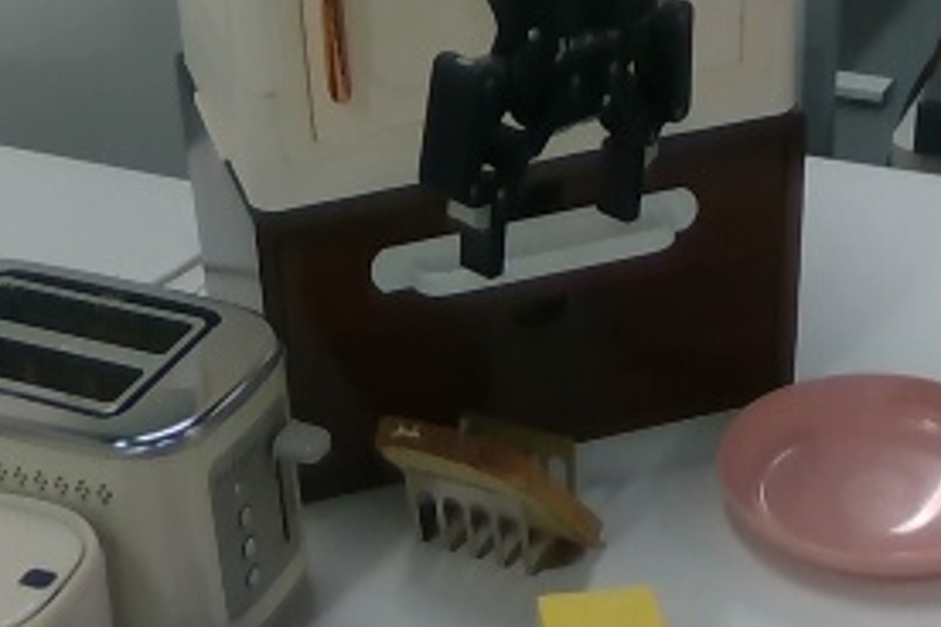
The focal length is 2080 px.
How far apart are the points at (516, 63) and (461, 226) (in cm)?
7.9
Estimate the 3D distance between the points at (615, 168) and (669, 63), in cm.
5.7
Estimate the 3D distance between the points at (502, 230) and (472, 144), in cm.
5.3
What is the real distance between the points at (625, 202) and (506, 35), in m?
0.13
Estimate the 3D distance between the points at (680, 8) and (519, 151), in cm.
10.9
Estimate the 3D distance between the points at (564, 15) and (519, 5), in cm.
2.0
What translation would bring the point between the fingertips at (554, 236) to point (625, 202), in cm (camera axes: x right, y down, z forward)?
3.5, -1.7, 1.8
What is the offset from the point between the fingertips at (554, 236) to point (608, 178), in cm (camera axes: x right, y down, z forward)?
2.8, -2.9, 2.2
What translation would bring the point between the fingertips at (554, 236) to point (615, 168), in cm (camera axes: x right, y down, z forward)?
3.0, -3.3, 1.6
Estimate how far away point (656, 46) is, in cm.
94.5
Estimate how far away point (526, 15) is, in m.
0.87
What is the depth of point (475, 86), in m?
0.86
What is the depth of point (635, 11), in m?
0.87
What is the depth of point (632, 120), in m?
0.94
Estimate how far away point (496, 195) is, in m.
0.90
